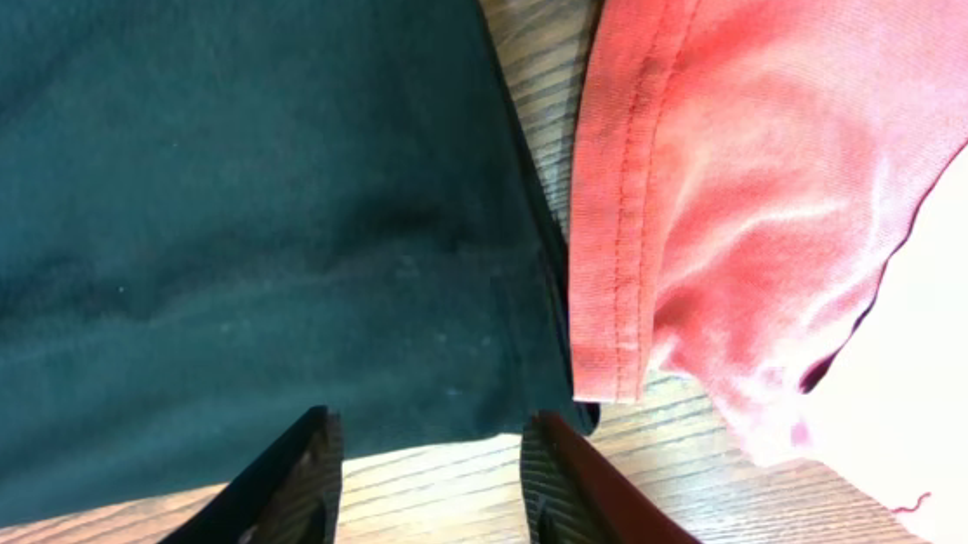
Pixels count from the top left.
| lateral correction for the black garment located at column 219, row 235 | left |
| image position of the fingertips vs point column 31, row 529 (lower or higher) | higher |
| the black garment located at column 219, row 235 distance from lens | 16.8 cm |
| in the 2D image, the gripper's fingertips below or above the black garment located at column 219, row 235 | below |
